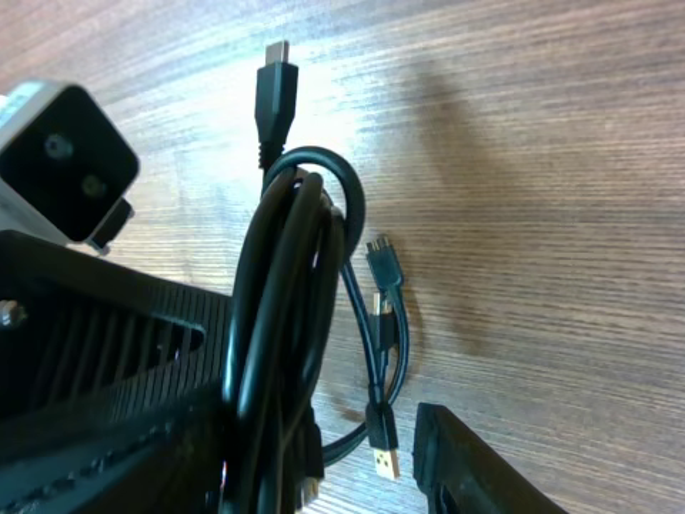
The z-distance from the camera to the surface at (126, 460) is 10.1 cm.
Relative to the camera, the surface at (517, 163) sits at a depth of 21.5 cm.
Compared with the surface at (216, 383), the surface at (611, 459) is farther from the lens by 11.5 cm.
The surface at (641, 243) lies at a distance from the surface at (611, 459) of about 9.9 cm.
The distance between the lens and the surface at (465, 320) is 23.7 cm.
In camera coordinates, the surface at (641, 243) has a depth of 19.6 cm.
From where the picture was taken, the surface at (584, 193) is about 20.3 cm away.
